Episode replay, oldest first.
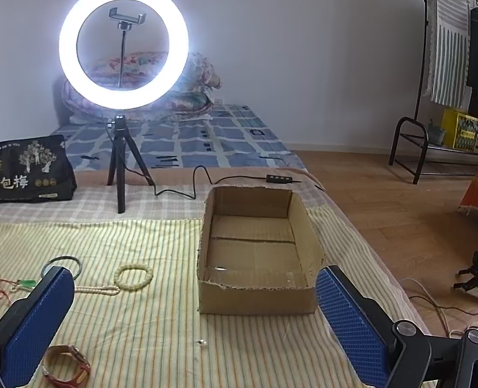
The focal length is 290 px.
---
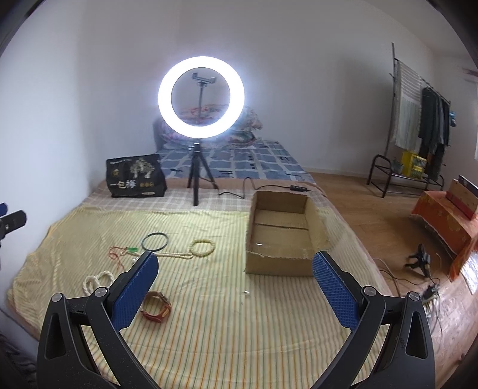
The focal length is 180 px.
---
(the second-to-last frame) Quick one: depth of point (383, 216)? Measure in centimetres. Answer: 129.6 cm
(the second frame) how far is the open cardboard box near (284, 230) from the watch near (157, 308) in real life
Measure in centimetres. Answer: 35.5 cm
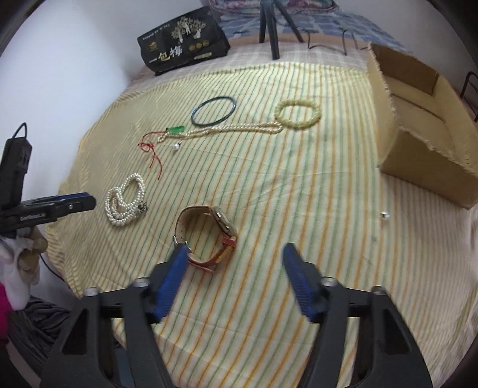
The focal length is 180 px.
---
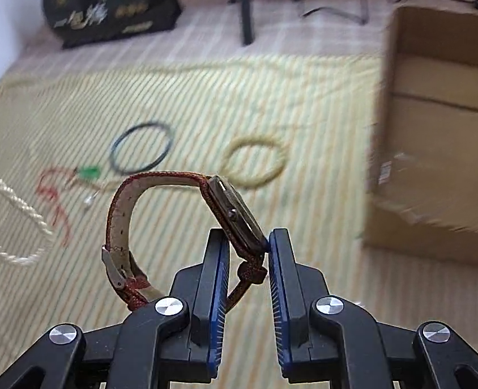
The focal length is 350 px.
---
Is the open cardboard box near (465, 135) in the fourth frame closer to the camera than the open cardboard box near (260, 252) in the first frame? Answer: Yes
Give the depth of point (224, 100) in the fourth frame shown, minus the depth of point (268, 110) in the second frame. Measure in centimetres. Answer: -124.1 cm
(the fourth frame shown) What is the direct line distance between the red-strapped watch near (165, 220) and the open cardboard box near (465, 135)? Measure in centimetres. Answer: 28.2 cm
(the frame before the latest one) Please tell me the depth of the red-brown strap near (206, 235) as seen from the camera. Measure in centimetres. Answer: 17.4 cm
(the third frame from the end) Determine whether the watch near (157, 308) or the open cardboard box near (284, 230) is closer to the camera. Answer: The watch
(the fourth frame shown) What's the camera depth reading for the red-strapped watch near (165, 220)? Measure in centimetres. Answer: 29.5 cm
